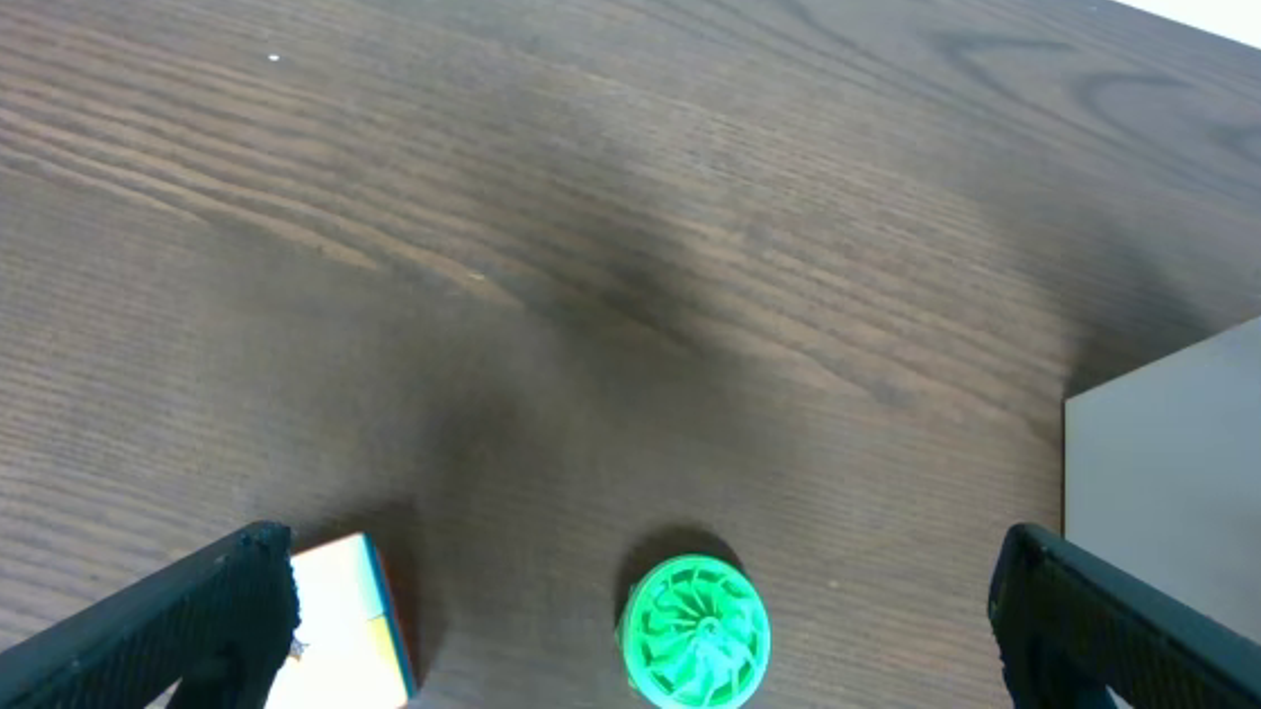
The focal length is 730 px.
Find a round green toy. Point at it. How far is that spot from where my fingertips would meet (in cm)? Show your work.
Where the fingertips would meet: at (627, 563), depth ~ 9.5 cm
Round green toy: at (696, 633), depth ~ 24.9 cm
Forward = object depth - fingertip depth = 24.9 - 9.5 = 15.4 cm
Right of the fingertips ~ 2.2 cm
Down from the fingertips ~ 7.9 cm
Total distance = sqrt(forward**2 + right**2 + down**2) = sqrt(15.4**2 + 2.2**2 + 7.9**2) = 17.4 cm
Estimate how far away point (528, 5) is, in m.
0.395
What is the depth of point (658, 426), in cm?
30.6
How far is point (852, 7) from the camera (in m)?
0.449
